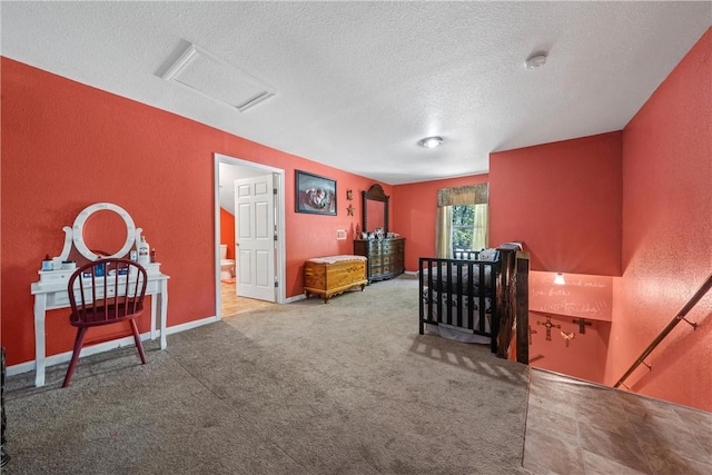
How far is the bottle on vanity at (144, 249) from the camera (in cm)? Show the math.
Edge pixels: (142, 235), (144, 266)
Physical size ≈ 29.4 cm
Size in the image = √((144 - 142)² + (266 - 235)²) = 31 px
Focal length ≈ 260 px
Distance from the camera = focal length · physical size / size in the image = 260 · 29.4 / 31 = 246.6 cm
